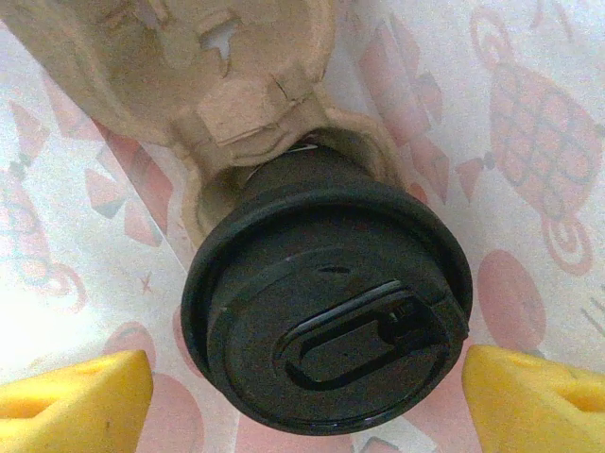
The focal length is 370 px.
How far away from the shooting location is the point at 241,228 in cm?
9.3

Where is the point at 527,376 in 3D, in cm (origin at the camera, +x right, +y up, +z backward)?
(4.4, -3.0, -7.3)

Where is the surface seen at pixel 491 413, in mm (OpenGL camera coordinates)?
(42, -42, -82)

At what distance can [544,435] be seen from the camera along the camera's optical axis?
64 millimetres

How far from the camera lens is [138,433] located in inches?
3.44

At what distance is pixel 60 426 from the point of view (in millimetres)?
61

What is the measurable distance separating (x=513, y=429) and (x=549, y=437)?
1.1cm

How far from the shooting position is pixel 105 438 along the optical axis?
7.4cm

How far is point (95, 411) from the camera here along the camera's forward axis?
0.071m

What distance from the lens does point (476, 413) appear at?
0.291ft

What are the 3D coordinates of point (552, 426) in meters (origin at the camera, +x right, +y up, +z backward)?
(0.042, -0.034, -0.062)

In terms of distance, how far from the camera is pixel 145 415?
9.1 cm

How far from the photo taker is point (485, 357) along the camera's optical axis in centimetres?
8.4
